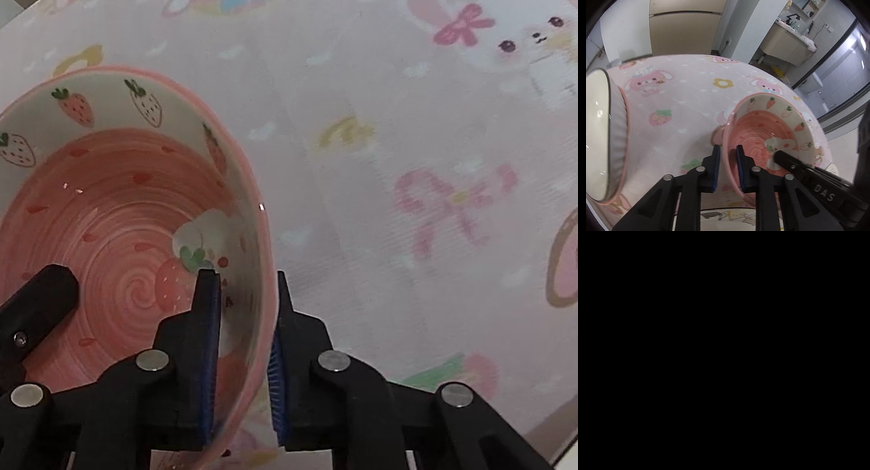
Who is nearer to the camera, the spot at (33, 47) or the pink cloth at pixel (468, 147)?
Answer:
The pink cloth at pixel (468, 147)
From the camera, how far is the spot at (571, 168), in cm?
Answer:
Around 12.5 cm
From where this photo was taken, how far away is the spot at (505, 74), in cm?
Answer:
Around 13.5 cm
Between the pink cloth at pixel (468, 147) and the spot at (571, 168), how far is it, in cm?
Answer:
Around 4.4 cm
how far the spot at (418, 228) from the spot at (407, 28)
I need it in cm.
Answer:
Around 8.2 cm
Tell me the distance from the viewpoint to the spot at (418, 228). I need it in cm.
Answer:
Around 13.4 cm
what is distance of the spot at (550, 172) to the camera
I need it in cm.
Answer:
Around 12.6 cm
